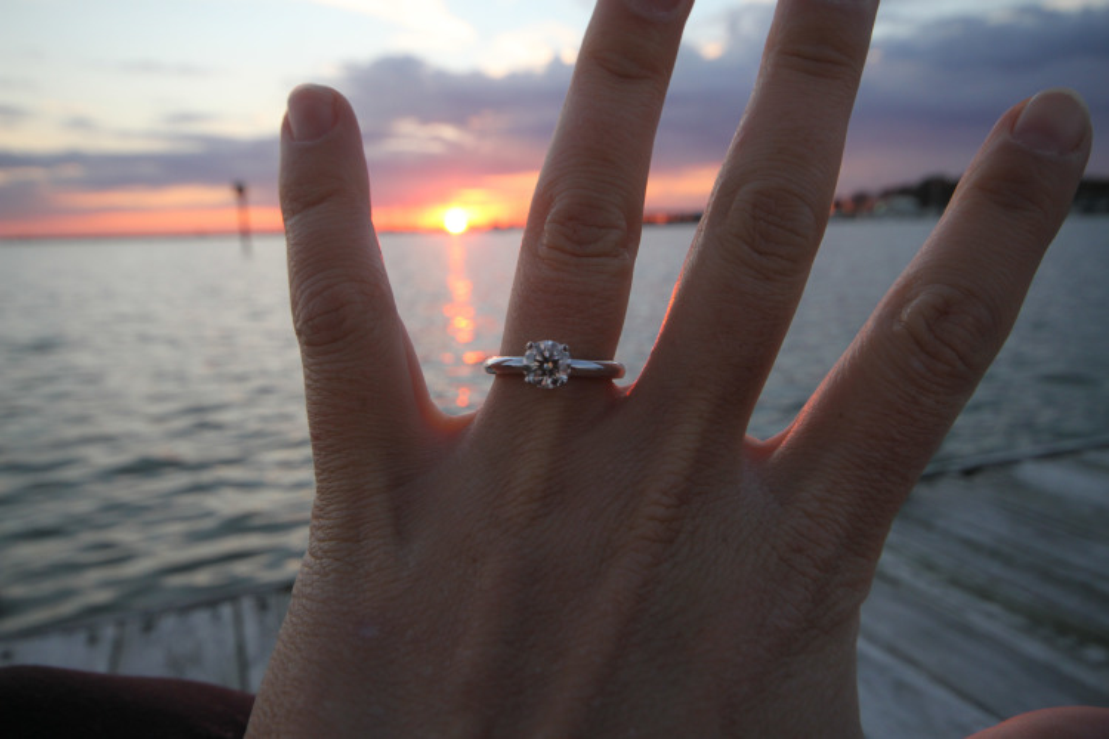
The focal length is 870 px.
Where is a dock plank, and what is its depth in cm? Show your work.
Location: (184, 645)
Opposite edges: (119, 648), (240, 642)
Apparent size = √((240 - 119)² + (648 - 642)²) = 121 px
True size ≈ 14.0 cm
Depth = focal length × true size / apparent size = 870 × 14.0 / 121 = 100.7 cm
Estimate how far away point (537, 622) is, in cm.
38.3
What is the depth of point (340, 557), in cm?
38.9
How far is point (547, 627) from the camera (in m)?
0.385
